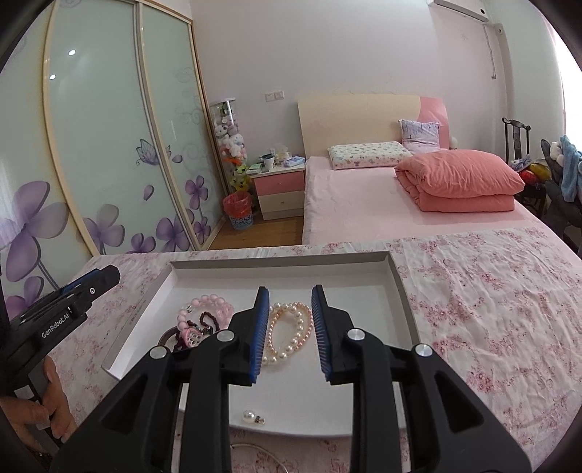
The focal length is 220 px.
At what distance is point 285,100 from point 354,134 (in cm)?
71.7

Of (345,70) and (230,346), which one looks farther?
(345,70)

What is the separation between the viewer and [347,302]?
250mm

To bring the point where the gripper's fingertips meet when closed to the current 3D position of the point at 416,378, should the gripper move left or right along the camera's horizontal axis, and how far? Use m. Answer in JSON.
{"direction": "right", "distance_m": 0.040}

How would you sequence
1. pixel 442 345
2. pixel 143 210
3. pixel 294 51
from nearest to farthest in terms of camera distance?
pixel 442 345
pixel 143 210
pixel 294 51

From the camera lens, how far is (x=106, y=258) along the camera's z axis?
460mm

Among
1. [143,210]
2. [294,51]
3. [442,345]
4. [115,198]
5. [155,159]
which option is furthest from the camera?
[294,51]

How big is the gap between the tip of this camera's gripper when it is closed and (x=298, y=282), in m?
0.162

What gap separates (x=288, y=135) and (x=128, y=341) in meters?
2.123

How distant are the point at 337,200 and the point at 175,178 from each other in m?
1.156

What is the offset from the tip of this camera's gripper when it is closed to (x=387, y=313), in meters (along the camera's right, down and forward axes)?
(0.107, 0.049, 0.093)

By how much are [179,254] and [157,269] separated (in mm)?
57

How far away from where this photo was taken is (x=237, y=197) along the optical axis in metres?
2.044

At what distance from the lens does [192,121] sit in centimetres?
166.6

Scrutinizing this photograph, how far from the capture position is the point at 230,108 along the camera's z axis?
1755mm

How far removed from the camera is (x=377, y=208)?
106.4cm

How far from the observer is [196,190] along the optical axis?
1758 millimetres

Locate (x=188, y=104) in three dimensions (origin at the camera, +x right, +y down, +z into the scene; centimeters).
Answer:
(-89.8, -116.6, 159.2)

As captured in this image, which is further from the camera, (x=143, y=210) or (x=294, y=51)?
(x=294, y=51)

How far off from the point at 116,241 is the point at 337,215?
1167 millimetres

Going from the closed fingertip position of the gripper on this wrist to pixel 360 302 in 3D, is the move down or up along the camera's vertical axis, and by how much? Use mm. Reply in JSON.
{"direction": "down", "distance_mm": 41}

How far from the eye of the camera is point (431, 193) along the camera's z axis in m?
0.889

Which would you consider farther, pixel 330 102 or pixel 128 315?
pixel 330 102

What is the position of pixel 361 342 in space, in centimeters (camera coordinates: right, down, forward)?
(2.5, 3.7, 7.0)

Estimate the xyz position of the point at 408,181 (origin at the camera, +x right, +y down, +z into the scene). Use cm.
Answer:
(70.9, -32.9, 119.4)

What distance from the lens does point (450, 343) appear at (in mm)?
169

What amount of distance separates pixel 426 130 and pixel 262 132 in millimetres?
1582
